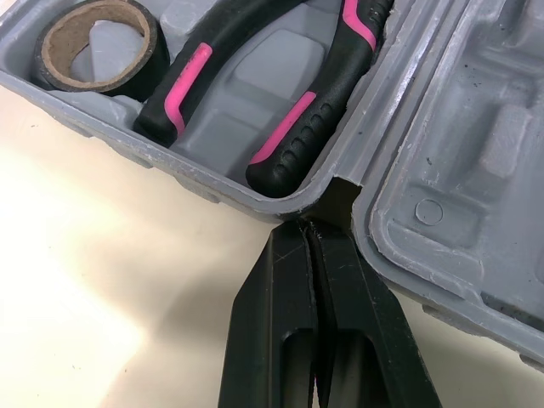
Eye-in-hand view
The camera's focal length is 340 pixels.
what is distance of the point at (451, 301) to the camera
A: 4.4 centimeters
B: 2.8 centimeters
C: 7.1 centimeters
C
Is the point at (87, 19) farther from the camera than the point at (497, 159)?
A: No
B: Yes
B
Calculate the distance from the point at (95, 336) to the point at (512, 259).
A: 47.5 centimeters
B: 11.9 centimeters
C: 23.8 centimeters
B
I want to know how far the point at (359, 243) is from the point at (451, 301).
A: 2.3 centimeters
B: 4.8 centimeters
A
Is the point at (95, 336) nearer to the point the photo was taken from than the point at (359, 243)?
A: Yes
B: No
B
